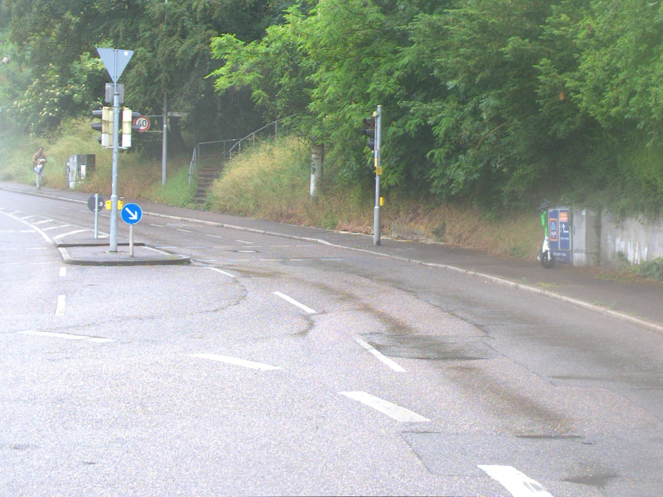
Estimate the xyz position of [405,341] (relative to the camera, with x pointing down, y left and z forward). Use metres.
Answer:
(1.03, -0.82, 15.76)

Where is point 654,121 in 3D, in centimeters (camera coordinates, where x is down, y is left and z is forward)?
(-184, -471, 2059)

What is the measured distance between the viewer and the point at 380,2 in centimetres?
3499

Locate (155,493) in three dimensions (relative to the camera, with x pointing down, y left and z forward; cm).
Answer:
(132, 95, 772)

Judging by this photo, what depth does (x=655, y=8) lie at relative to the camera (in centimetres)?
2029

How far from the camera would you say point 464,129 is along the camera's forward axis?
32.7 metres

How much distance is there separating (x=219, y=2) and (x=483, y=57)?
2575cm

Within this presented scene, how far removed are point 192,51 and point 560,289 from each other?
30.7 metres

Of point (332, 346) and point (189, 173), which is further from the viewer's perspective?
point (189, 173)

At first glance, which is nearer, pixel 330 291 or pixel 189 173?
pixel 330 291

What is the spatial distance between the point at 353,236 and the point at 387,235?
273 cm

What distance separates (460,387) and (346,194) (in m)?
29.8

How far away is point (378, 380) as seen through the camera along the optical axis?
40.5 ft

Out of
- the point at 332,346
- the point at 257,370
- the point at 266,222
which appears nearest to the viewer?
the point at 257,370

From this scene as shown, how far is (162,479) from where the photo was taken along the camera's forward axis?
8053mm

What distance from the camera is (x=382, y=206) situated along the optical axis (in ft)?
126

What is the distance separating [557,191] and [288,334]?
15619 millimetres

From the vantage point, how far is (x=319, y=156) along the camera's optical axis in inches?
1655

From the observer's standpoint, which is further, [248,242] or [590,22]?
[248,242]

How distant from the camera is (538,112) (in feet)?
85.8

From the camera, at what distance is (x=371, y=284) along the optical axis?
23.4m

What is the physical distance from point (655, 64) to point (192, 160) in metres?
35.3

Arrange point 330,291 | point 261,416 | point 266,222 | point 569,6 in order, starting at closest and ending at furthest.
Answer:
point 261,416 → point 330,291 → point 569,6 → point 266,222
